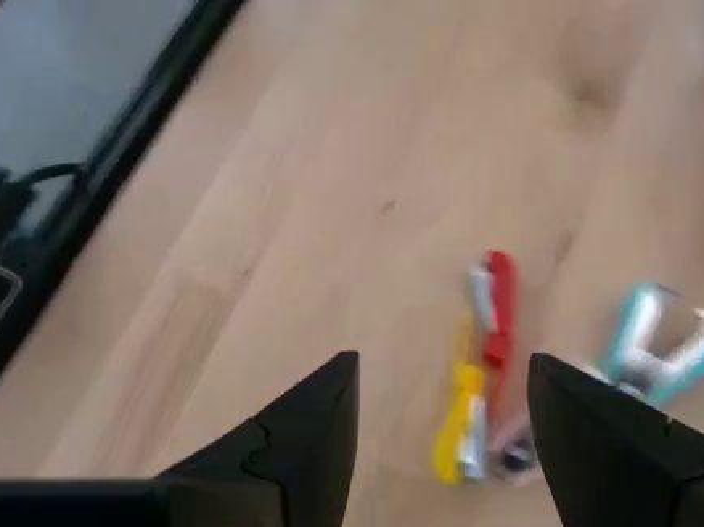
If this photo were printed on thin paper and viewed through the back against a light, would the red stapler near (495,320) appear to the right or left of the pale claw-shaped staple remover near (671,373)? Answer: right
Would pulling the pale claw-shaped staple remover near (671,373) toward the yellow stapler near (460,428) mean dragging it to the left in the image? Answer: yes
